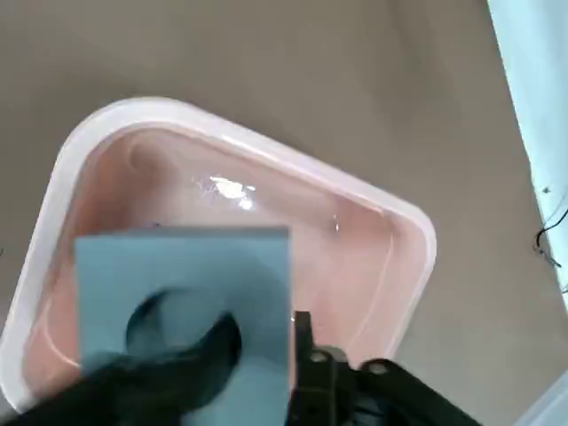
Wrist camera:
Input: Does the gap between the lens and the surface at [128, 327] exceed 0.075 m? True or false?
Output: true
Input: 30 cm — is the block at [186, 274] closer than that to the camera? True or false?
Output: true
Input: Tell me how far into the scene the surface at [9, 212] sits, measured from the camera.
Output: 30.4 cm
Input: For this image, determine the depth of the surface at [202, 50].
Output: 33.4 cm
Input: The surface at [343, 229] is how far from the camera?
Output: 41.0 cm
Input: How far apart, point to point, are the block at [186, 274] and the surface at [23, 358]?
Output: 17.2 cm
